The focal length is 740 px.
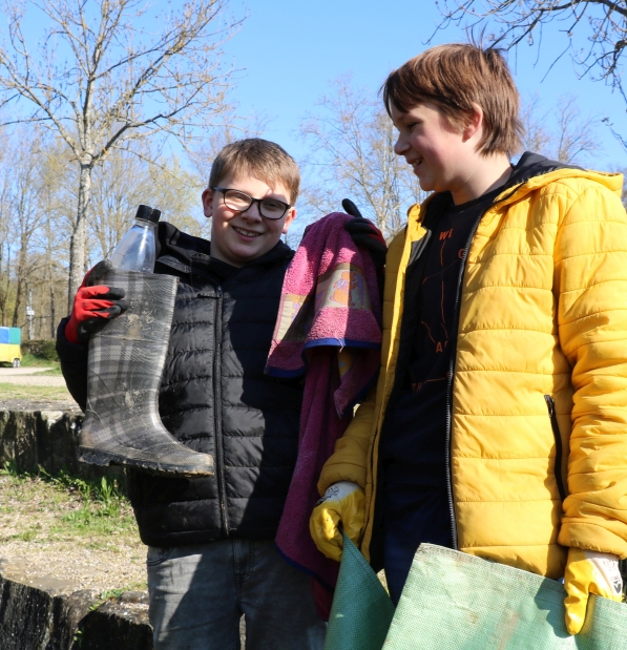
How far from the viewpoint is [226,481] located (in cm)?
196

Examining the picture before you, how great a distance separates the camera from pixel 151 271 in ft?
7.06

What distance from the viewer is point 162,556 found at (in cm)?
201

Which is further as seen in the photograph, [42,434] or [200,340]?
[42,434]

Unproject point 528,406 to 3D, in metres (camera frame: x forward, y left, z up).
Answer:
(1.49, -0.43, -0.16)

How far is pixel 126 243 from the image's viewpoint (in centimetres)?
213

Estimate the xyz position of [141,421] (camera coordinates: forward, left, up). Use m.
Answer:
(1.93, 0.45, -0.25)

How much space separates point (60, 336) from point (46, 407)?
4.15m

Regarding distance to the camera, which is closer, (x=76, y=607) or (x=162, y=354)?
(x=162, y=354)

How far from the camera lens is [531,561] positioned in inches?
56.6

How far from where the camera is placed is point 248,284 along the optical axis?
2.17 m

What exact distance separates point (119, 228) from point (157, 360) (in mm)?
30577

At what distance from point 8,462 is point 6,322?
29.7 meters

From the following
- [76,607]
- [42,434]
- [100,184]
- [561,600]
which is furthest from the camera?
[100,184]

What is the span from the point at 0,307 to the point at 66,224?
4993 mm

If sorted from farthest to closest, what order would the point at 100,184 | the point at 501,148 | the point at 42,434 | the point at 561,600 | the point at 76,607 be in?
the point at 100,184 > the point at 42,434 > the point at 76,607 > the point at 501,148 > the point at 561,600

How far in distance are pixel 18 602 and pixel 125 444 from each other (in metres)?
1.84

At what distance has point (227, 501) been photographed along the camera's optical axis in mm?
1950

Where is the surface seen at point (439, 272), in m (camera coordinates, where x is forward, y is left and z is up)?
(1.81, -0.31, 0.13)

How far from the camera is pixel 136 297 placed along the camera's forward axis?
6.59 ft

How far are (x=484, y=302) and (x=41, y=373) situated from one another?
1738 centimetres

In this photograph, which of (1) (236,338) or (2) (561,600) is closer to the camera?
(2) (561,600)

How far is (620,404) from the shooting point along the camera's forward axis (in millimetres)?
1414
